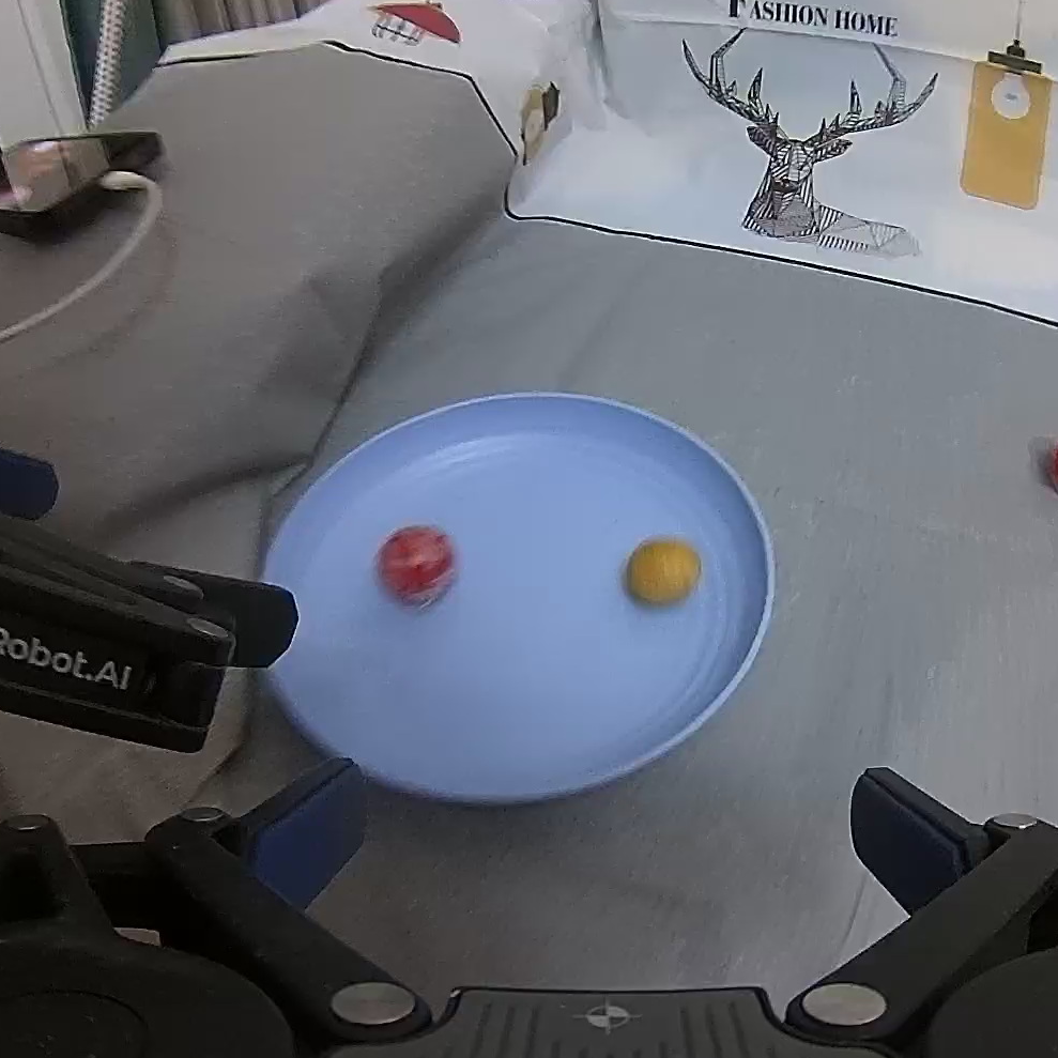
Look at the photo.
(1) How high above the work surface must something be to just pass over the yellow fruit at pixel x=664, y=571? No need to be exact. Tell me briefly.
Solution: Its top is 0.02 metres up.
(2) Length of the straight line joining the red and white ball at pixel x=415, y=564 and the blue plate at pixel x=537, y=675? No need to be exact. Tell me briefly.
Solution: Estimated: 0.06 metres.
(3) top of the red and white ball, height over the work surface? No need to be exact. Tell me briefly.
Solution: Its top is 0.03 metres up.
